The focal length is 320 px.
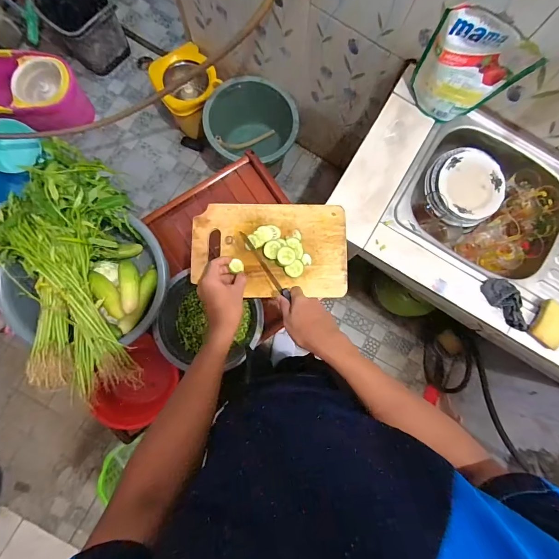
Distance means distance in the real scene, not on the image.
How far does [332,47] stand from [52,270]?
90.4 cm

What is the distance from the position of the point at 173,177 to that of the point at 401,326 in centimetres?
120.7

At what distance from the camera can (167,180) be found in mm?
1443

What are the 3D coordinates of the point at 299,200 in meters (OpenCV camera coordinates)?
(0.097, -0.374, 1.483)

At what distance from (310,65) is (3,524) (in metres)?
1.953

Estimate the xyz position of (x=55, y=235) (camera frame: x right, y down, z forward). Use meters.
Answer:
(-0.413, -0.082, 0.602)

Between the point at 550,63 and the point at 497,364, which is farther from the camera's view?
the point at 497,364

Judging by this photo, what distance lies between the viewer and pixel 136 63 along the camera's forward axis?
1.545m

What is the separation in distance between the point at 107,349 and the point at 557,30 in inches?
41.52

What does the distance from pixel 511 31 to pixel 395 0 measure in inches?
10.93

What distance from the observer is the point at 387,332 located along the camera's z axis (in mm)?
1375

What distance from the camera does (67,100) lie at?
1.340 metres

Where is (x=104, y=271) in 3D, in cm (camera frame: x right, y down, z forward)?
(-38.1, -1.8, 70.9)

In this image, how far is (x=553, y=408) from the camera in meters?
0.835

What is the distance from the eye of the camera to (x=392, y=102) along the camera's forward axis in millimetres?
774

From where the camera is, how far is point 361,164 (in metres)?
0.768

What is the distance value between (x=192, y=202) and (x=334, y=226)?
0.402 m

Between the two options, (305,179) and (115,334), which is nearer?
(115,334)

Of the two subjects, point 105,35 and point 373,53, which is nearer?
point 373,53

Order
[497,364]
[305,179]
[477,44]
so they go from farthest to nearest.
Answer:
1. [305,179]
2. [497,364]
3. [477,44]

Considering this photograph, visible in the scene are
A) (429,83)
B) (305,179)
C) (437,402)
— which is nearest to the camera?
(429,83)

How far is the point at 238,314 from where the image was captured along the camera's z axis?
525 millimetres

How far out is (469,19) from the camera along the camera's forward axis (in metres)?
0.570
